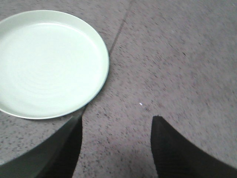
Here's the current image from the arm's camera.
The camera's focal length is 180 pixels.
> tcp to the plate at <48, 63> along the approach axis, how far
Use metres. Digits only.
0.167
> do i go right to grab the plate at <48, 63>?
No.
